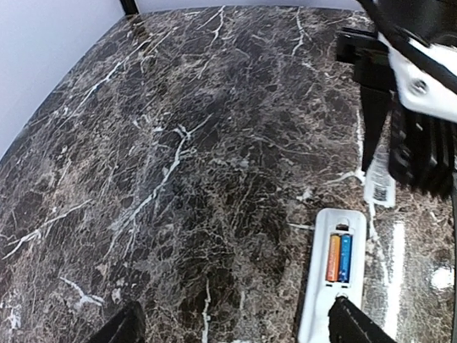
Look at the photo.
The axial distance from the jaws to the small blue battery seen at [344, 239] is 5.1 inches.
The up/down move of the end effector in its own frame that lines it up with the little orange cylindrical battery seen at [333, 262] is 3.4 inches down.
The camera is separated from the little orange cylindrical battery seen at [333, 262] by 9.1 inches.
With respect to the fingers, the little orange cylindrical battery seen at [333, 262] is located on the right.
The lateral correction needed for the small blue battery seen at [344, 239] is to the right.
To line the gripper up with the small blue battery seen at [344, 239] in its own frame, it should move 3.9 inches right and 2.9 inches down.
